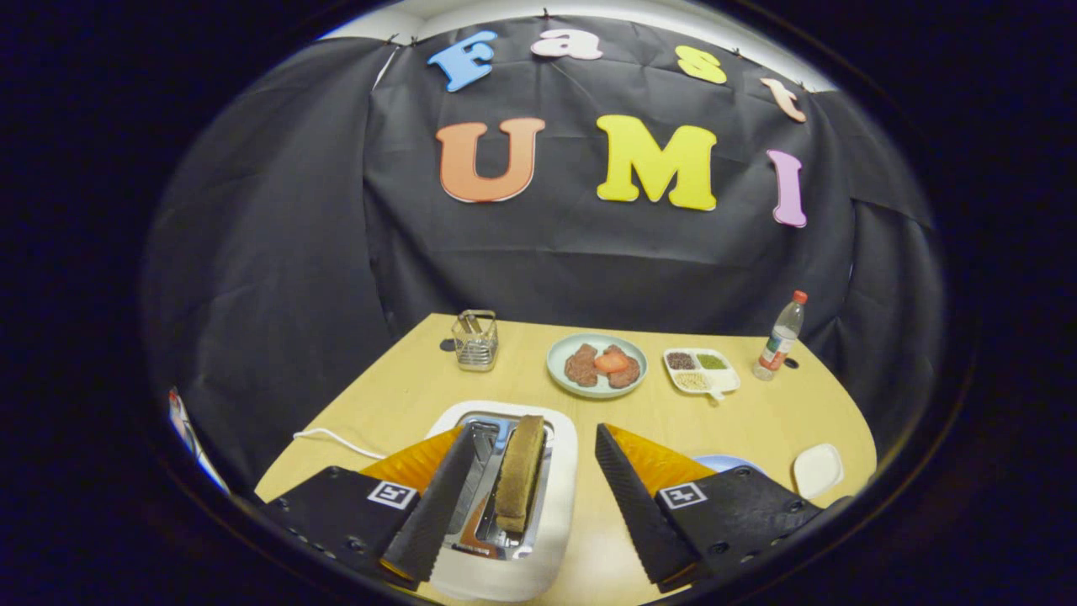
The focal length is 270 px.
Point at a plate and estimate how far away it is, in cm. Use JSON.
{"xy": [600, 342], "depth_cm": 58.9}
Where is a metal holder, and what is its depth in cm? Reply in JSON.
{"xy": [484, 352], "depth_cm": 49.0}
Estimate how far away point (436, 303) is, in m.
0.851
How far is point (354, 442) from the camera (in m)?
0.289
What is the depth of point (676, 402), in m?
0.419
